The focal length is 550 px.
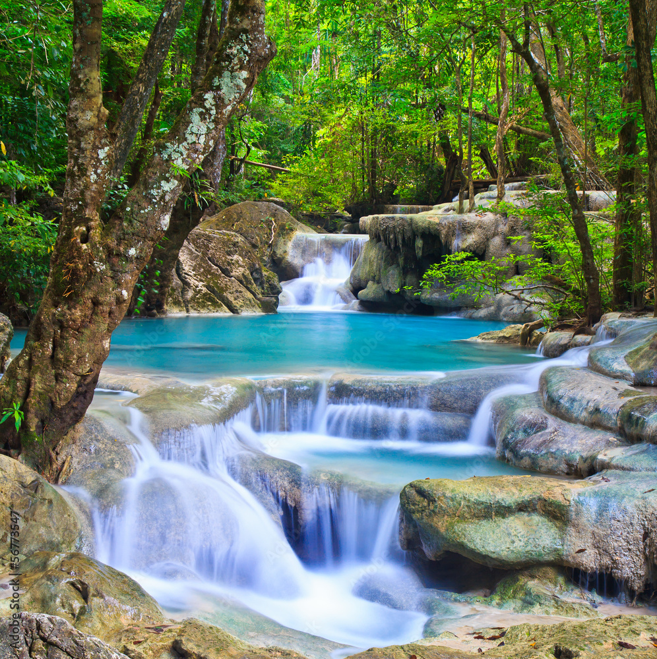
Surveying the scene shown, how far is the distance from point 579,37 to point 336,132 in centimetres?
1314

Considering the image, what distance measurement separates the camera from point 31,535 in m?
3.31

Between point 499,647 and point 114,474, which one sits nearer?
point 499,647

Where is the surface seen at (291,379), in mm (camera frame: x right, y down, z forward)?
(-472, 631, 6918)

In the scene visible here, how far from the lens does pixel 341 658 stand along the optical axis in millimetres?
2936

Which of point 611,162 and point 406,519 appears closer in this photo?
point 406,519

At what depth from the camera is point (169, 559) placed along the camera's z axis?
13.3ft

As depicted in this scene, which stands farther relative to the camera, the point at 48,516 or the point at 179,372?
the point at 179,372

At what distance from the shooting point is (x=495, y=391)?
21.4ft

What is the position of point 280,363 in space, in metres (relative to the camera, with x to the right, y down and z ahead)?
(-0.74, 0.52, 8.29)

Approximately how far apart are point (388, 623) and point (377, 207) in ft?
70.3

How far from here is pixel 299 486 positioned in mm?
4832

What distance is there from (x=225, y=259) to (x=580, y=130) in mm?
10164

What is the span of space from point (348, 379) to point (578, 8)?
657 centimetres

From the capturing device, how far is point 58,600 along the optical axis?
2543 mm

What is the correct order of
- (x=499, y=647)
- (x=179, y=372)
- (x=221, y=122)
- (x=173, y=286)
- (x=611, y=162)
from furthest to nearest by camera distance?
(x=173, y=286) > (x=611, y=162) > (x=179, y=372) > (x=221, y=122) > (x=499, y=647)

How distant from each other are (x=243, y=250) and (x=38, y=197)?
681cm

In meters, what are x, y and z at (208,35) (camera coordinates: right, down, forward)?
(-1.82, -4.44, 8.23)

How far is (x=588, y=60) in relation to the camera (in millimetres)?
8945

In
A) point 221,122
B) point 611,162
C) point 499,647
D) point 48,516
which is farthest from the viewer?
point 611,162

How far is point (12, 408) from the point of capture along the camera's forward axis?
3.89 metres

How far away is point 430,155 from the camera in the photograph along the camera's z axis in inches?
944

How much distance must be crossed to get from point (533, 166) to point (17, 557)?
22450mm
